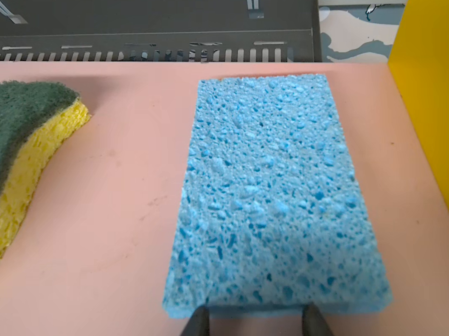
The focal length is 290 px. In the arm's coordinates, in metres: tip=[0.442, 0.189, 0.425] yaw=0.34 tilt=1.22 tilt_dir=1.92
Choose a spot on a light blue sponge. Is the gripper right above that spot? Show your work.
Light blue sponge: at (272, 193)
Where the gripper would land: (252, 319)
Offset right in the picture ≈ 0.008 m
Offset up in the picture ≈ 0.042 m
Picture right, in the arm's axes = (cos(yaw), sin(yaw)) = (cos(0.34), sin(0.34)) = (0.943, 0.333)
Picture up, in the arm's axes = (-sin(yaw), cos(yaw)) = (-0.333, 0.943)
Move = offset right × picture right + offset up × picture up = 0.008 × (0.943, 0.333) + 0.042 × (-0.333, 0.943) = (-0.006, 0.042) m
New position = tip + move = (0.442, 0.189) + (-0.006, 0.042) = (0.436, 0.231) m
Distance to move = √((-0.006)² + 0.042²) = 0.042 m
Lined up (within 0.02 m)? 0.042 ≥ 0.02, so no
